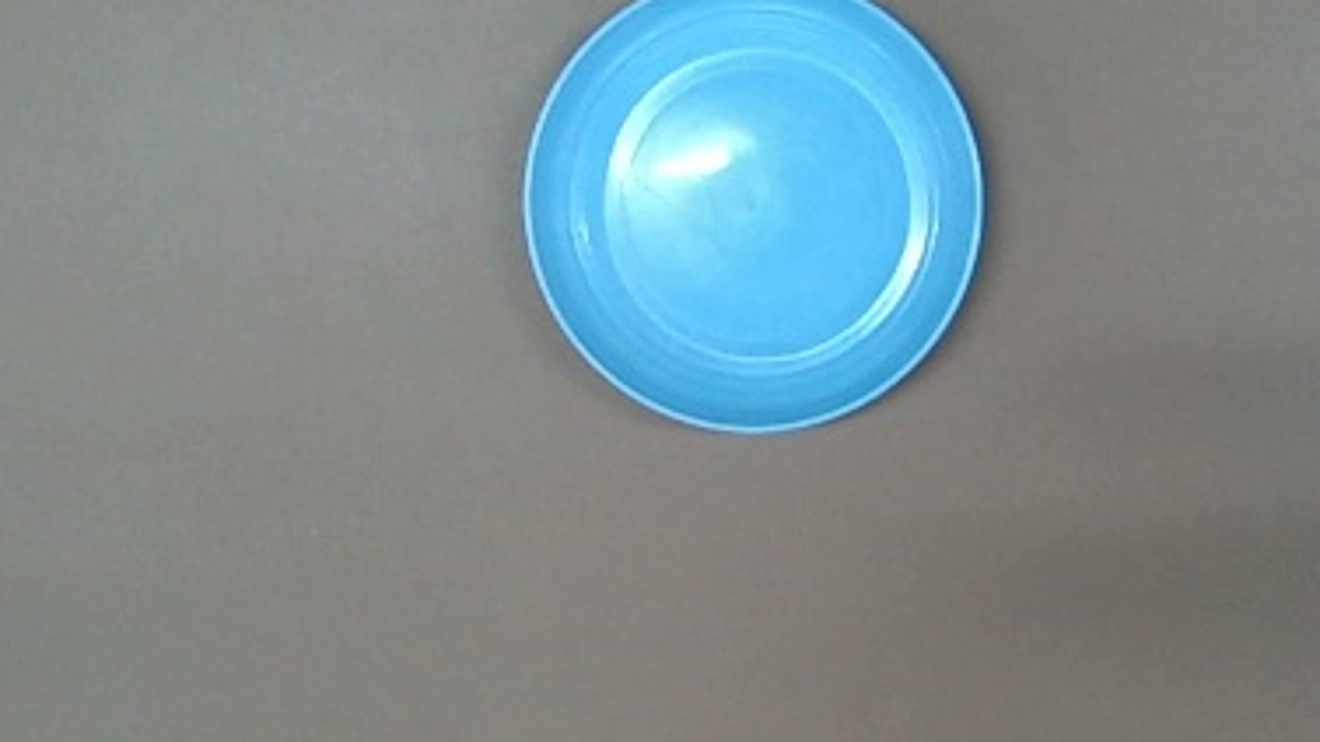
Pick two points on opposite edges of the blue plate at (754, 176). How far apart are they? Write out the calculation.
Actual size ≈ 19.9 cm
Edges: (526, 201), (982, 201)
Size in the image = 982 - 526 = 456 px
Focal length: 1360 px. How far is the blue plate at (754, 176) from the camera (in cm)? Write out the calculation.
Depth = focal length · actual size / size in the image = 1360 · 19.9 / 456 = 59.4 cm
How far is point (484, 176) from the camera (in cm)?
61.6
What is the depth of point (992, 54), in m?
0.604
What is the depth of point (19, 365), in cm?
63.1
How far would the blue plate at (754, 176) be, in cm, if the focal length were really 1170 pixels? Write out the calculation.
Depth = focal length · actual size / size in the image = 1170 · 19.9 / 456 = 51.1 cm
